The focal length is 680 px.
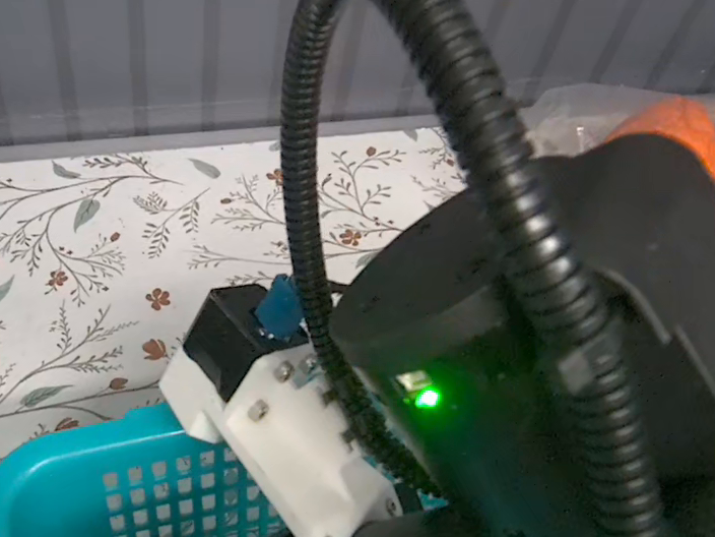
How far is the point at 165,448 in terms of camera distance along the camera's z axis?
0.260 metres

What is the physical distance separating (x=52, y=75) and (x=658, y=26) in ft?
1.618

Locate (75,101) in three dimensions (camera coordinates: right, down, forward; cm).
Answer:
(-22.2, -12.3, 52.7)

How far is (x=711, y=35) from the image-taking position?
0.699 meters

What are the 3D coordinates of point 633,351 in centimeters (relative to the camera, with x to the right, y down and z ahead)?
(3.9, 1.2, 11.2)

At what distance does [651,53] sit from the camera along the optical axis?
692 mm

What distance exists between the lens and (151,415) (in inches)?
10.21

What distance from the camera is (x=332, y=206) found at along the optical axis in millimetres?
525

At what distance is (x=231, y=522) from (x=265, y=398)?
0.144 meters

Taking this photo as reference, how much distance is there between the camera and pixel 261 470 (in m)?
0.174

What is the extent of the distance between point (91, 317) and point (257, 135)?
21.2 cm

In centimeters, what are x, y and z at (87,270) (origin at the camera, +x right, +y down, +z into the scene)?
(-18.2, 0.0, 44.2)

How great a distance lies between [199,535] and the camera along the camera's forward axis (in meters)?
0.297

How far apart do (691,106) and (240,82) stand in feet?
1.008

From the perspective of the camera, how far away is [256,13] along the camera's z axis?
53.2 cm

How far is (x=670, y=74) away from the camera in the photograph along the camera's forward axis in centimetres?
71.8
